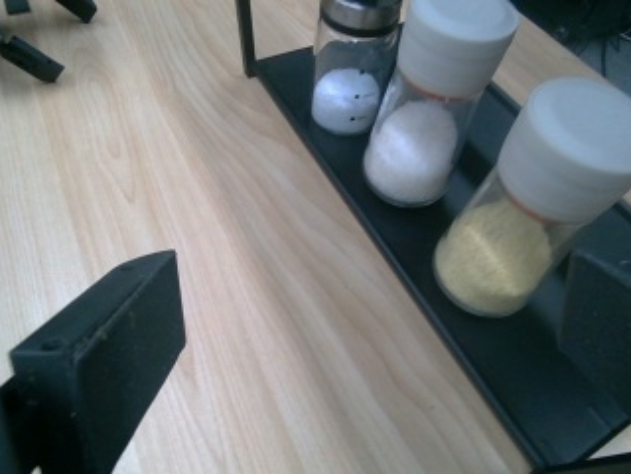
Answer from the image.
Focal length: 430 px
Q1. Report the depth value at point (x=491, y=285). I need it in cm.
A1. 25.1 centimetres

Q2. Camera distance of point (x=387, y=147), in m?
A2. 0.290 metres

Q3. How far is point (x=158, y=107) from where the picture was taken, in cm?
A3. 38.6 centimetres

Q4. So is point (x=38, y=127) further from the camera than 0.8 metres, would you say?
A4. no

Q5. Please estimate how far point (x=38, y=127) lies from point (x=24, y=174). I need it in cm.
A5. 5.2 centimetres

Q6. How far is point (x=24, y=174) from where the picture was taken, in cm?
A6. 33.8 centimetres

